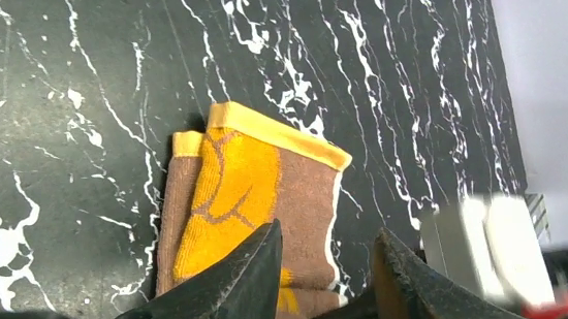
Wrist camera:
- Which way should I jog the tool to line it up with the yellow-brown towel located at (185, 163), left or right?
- That's left.
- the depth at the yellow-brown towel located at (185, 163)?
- It's roughly 256 mm from the lens.
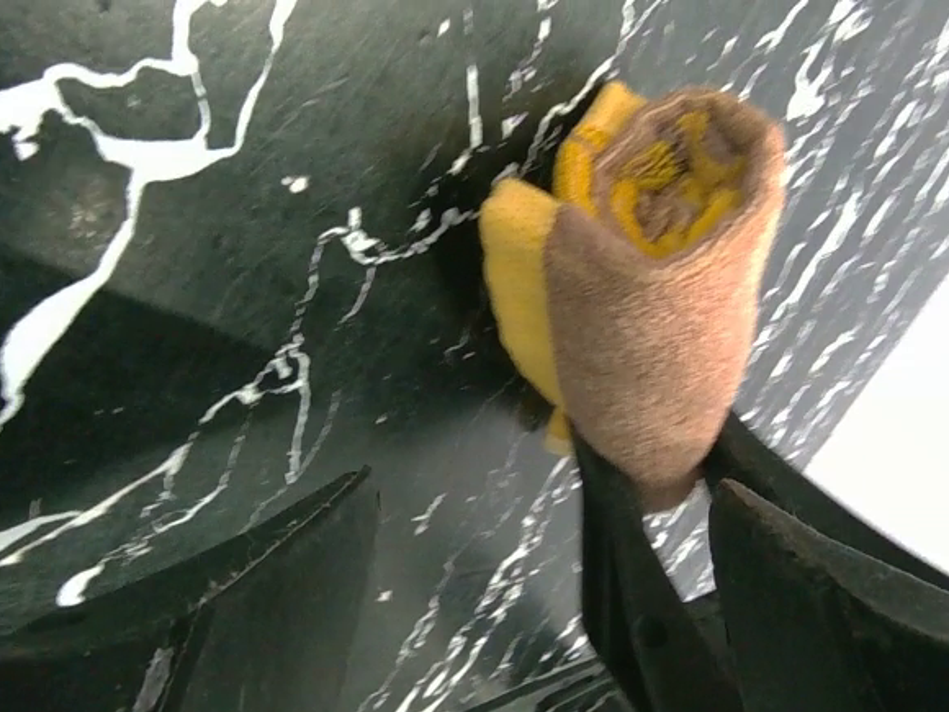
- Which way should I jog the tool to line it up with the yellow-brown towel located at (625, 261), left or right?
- That's right.
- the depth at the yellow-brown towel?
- It's roughly 136 mm from the lens.
